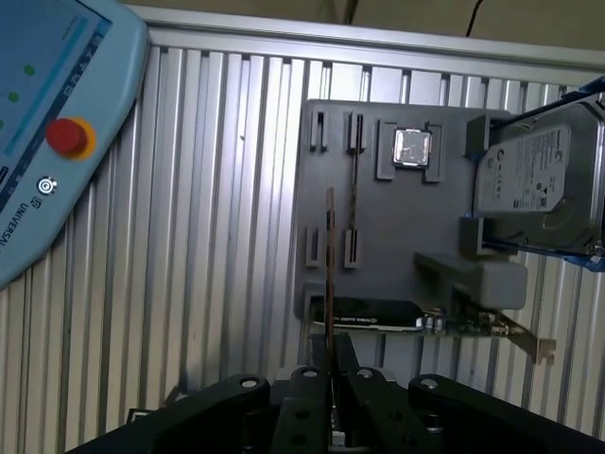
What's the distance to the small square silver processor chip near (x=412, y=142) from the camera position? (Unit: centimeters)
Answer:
It's roughly 34.9 centimeters from the lens.
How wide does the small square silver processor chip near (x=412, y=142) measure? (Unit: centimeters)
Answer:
3.4 centimeters
